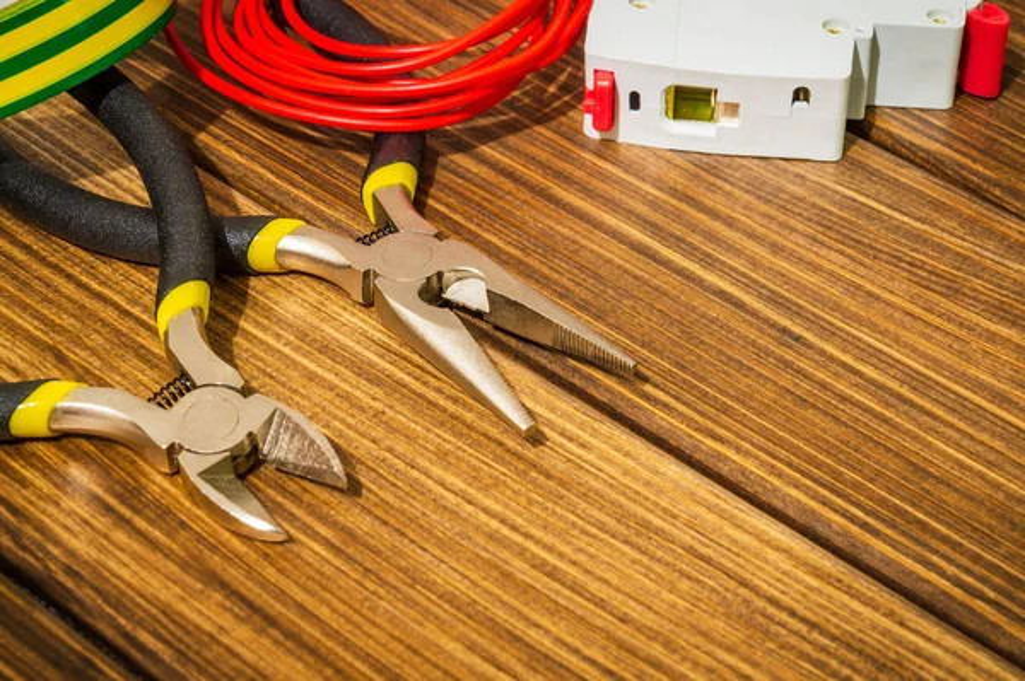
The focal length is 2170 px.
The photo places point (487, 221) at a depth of 16.9 in.
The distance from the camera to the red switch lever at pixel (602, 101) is 17.2 in.
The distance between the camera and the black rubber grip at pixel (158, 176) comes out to 16.2 in.
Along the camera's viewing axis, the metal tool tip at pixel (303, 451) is 14.9 in out.
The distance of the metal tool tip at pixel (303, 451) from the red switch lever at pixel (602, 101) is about 4.1 in.
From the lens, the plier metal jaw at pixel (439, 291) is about 16.1 in away.
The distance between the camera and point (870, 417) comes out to 15.5 in.
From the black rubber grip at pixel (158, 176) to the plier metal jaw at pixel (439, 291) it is 2.3 in.
